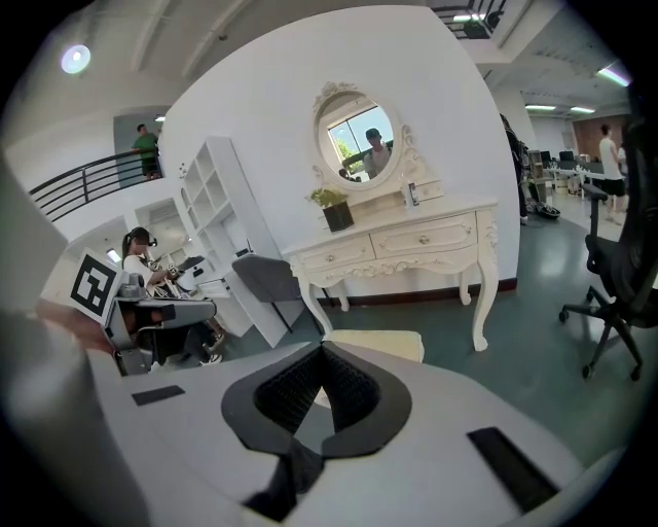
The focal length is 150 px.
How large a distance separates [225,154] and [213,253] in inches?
44.51

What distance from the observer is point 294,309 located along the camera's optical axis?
1.52m

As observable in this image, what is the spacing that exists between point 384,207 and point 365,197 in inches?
4.84

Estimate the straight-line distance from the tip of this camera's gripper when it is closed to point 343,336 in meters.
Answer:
0.52

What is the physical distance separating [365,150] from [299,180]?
49.4 centimetres

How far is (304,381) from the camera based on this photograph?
0.09 meters

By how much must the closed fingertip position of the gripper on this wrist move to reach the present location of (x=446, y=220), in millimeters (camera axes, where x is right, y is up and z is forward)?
(410, 195, 331)

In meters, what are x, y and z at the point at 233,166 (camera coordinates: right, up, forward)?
(-0.816, 0.857, 1.132)

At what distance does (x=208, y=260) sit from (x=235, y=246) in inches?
26.93

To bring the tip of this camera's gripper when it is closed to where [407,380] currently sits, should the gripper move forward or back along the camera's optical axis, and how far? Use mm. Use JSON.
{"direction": "back", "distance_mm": 47}

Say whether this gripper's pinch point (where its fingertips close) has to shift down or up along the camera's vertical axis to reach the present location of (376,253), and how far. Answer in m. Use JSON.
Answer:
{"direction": "up", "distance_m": 0.092}

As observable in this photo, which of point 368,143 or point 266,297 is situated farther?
point 266,297

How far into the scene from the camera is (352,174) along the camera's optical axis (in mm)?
891

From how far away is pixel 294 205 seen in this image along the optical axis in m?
1.15

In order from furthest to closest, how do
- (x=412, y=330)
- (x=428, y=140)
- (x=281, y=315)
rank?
(x=281, y=315) > (x=412, y=330) > (x=428, y=140)

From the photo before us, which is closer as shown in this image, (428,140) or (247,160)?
(428,140)

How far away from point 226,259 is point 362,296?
1.56 metres

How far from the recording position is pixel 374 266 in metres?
0.66

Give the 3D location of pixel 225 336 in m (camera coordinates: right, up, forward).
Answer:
(-1.285, -0.933, 1.689)

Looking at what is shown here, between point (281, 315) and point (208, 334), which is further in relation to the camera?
point (208, 334)

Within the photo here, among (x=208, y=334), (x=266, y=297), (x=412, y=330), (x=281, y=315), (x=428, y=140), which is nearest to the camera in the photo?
(x=428, y=140)

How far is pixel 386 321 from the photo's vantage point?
1063 mm

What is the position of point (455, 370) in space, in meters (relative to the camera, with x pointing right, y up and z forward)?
(0.642, -0.529, 0.547)

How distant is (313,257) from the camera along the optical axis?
29.81 inches

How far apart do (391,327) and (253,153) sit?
173.4cm

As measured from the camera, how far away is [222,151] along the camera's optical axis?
40.81 inches

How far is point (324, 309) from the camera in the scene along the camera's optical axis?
1.50 metres
